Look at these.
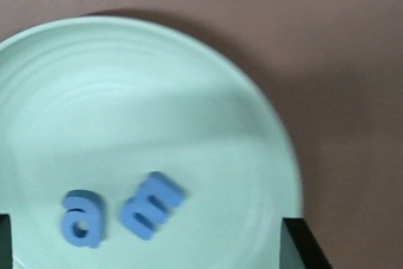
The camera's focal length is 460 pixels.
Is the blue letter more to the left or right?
Left.
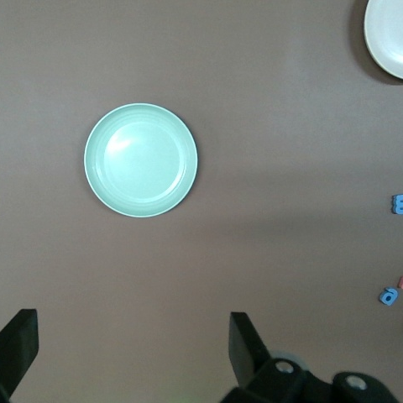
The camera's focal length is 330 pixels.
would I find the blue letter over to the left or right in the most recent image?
Right.
